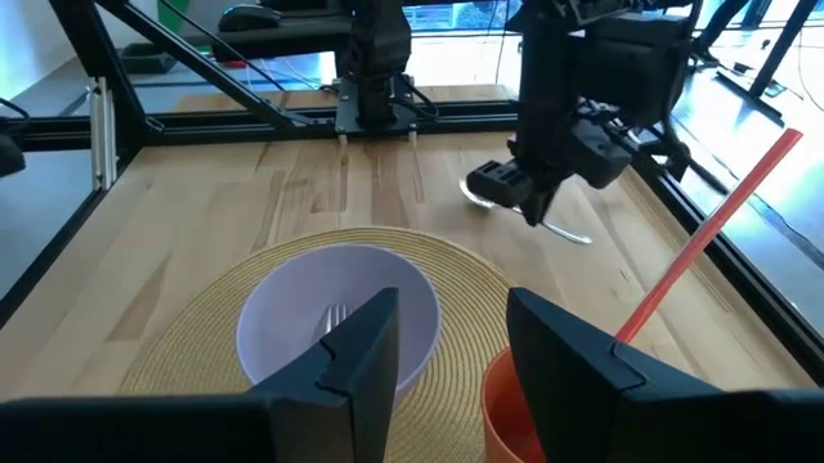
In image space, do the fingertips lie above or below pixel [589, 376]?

above

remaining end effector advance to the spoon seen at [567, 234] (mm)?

353

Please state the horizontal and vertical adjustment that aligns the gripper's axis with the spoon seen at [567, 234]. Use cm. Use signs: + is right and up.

[15.7, -11.6]

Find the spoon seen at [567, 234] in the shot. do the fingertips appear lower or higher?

lower

